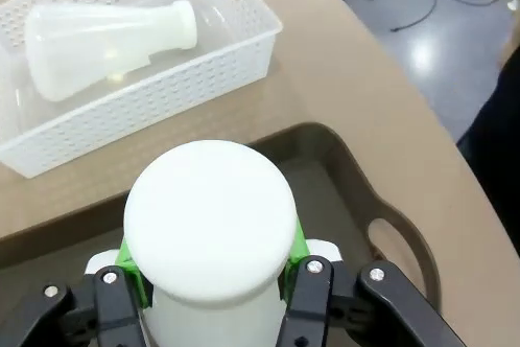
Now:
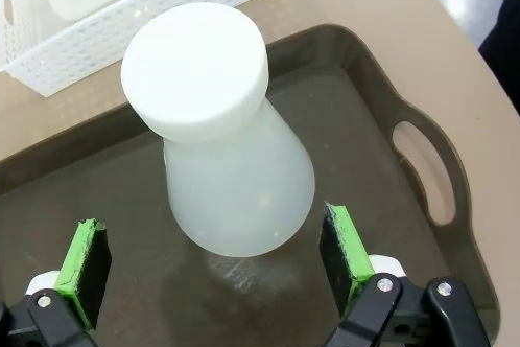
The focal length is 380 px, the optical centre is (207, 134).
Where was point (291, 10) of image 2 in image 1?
[273, 102]
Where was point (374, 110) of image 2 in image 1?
[351, 205]
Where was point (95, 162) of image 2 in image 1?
[80, 250]
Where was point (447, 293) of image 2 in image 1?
on the gripper
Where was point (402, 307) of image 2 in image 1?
on the gripper
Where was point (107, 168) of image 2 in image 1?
hidden
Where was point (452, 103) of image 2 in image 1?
[425, 194]
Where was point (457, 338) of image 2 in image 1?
on the gripper
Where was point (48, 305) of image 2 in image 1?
on the gripper
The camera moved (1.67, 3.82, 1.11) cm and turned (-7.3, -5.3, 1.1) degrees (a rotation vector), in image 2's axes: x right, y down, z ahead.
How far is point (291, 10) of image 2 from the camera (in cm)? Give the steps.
In image 1: (273, 102)
Lens distortion: too large to triangulate
Estimated depth ≈ 34.1 cm
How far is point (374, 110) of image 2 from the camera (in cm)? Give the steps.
In image 1: (351, 205)
Lens distortion: too large to triangulate
Estimated depth ≈ 28.0 cm
